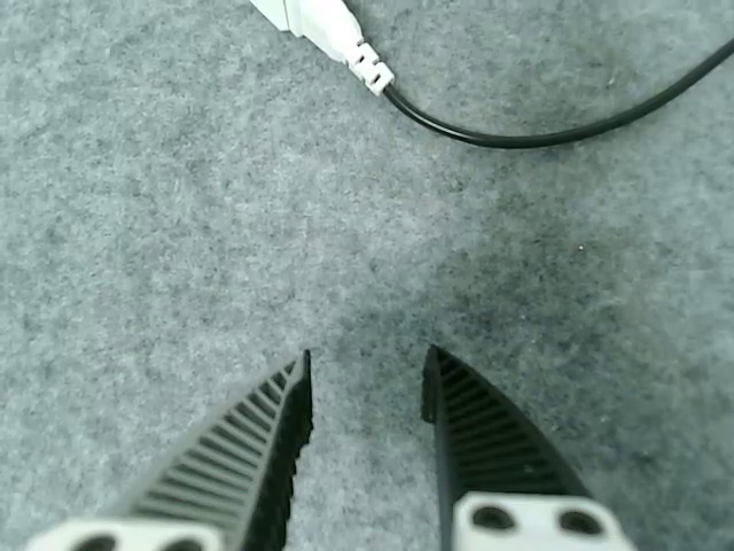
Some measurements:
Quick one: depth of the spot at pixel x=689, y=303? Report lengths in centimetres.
14.1 cm
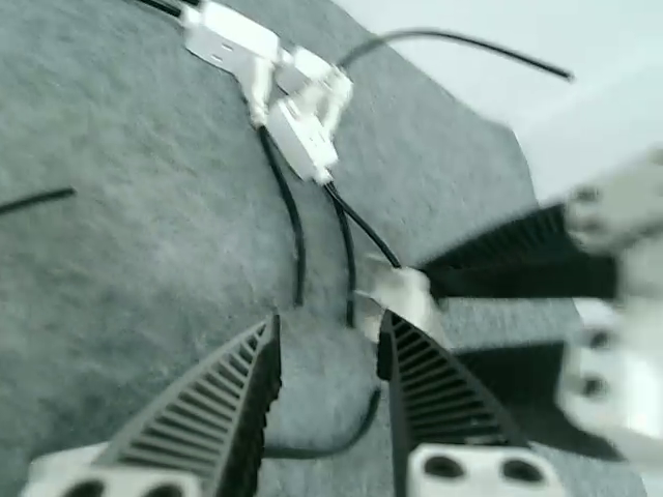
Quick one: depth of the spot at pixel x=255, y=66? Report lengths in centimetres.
20.7 cm
